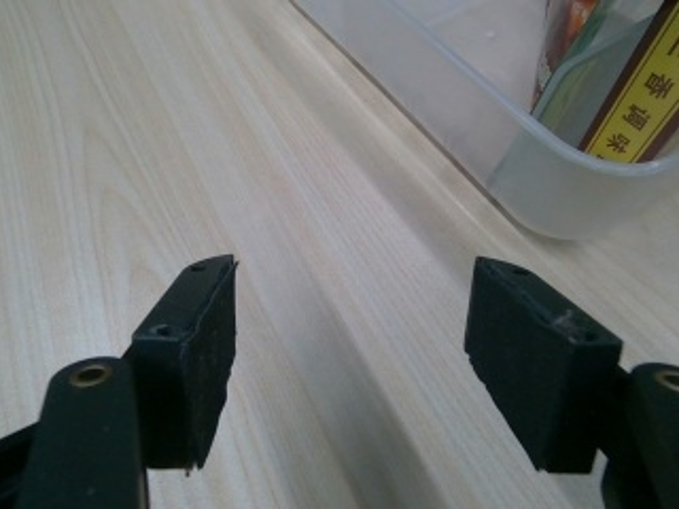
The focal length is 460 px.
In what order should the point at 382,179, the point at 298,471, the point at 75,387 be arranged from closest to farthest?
the point at 75,387 → the point at 298,471 → the point at 382,179

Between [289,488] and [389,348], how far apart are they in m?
0.05

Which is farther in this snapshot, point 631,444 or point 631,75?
point 631,75

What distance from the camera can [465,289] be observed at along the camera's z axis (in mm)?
164

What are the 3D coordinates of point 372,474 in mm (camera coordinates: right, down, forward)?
(9, 64, 135)

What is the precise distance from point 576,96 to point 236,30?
17.3cm

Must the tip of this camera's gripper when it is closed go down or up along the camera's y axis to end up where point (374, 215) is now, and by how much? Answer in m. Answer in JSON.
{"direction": "up", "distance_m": 0.022}

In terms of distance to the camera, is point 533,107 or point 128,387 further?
point 533,107

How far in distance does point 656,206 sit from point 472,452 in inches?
4.61

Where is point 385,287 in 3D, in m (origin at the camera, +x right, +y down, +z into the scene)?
(0.016, 0.012, 0.165)

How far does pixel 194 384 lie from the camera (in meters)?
0.07

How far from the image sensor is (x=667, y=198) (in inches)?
7.10

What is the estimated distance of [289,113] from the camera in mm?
208

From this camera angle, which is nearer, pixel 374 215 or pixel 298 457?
pixel 298 457

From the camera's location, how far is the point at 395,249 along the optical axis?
172 millimetres

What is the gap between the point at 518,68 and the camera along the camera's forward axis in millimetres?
216

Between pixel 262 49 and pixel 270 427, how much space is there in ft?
0.60

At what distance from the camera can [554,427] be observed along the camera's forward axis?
74 mm

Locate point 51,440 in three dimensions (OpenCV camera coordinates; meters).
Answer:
(-0.034, 0.022, 0.052)

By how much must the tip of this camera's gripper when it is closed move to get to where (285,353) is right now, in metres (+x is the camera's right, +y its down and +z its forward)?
(-0.019, 0.026, 0.041)

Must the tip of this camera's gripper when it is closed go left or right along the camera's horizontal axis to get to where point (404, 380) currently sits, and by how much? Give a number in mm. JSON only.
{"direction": "right", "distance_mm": 20}

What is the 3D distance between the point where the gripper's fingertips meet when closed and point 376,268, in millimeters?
57

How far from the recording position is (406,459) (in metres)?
0.14

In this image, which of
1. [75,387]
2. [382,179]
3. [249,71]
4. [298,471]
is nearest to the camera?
[75,387]

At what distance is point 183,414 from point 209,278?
26 mm

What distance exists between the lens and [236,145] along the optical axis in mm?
199

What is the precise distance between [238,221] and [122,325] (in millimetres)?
58
